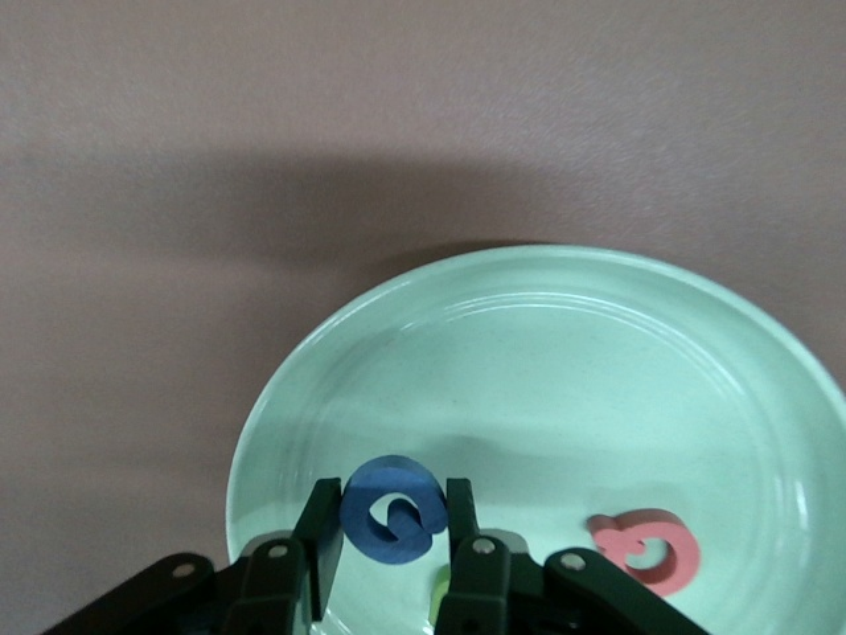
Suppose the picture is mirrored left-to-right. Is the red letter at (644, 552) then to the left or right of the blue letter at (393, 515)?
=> left
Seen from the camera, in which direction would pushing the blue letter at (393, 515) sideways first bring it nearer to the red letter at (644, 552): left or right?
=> right
